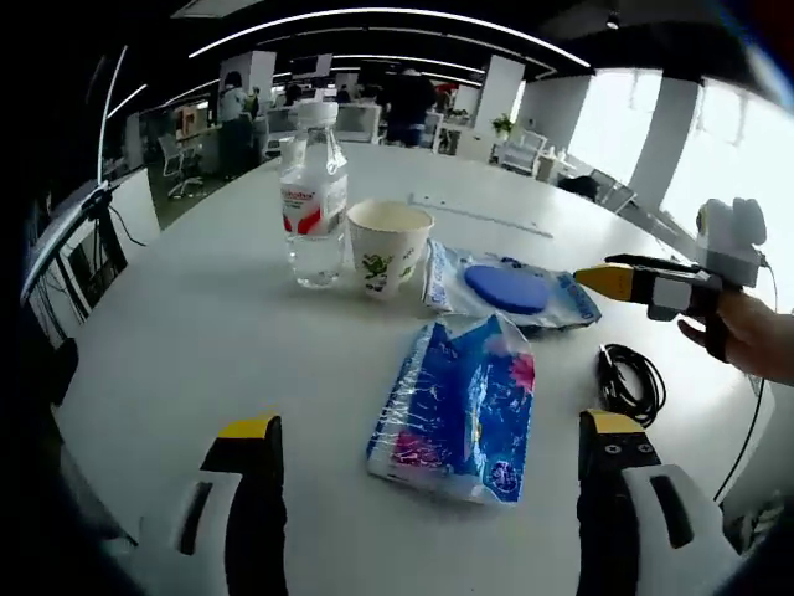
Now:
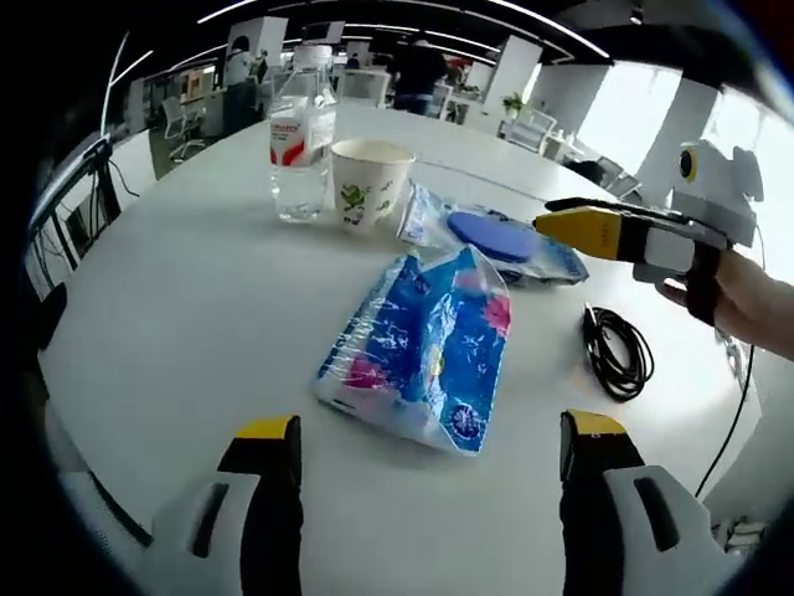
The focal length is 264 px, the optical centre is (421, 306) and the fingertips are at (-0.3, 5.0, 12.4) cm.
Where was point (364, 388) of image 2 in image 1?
[413, 459]
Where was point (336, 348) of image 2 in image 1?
[381, 422]
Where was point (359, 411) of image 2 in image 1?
[411, 482]
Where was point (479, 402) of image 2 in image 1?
[513, 457]
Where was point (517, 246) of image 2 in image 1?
[534, 297]
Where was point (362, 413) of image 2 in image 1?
[415, 483]
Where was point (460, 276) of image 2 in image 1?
[488, 342]
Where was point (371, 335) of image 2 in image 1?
[411, 407]
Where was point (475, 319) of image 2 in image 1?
[504, 379]
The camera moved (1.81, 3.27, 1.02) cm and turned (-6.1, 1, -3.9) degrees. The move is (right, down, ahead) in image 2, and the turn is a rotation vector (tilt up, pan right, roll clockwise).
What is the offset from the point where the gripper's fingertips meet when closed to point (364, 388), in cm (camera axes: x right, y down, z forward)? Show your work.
Same point in image 1: (413, 459)
Lens distortion: too large to triangulate
Estimated depth ≈ 13.9 cm
Right of the camera ≈ -3.2 cm
Down from the camera ≈ 4.5 cm
From the fingertips = (right, down, depth) - fingertips = (-3.2, 4.5, 13.9) - (-0.3, 5.0, 12.4) = (-2.9, -0.5, 1.5) cm
Between the fingers? maybe
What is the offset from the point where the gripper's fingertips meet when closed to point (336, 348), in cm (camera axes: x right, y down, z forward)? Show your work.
Same point in image 1: (381, 422)
Lens distortion: too large to triangulate
Estimated depth ≈ 15.7 cm
Right of the camera ≈ -5.3 cm
Down from the camera ≈ 2.6 cm
From the fingertips = (right, down, depth) - fingertips = (-5.3, 2.6, 15.7) - (-0.3, 5.0, 12.4) = (-5.0, -2.4, 3.3) cm
Between the fingers? no
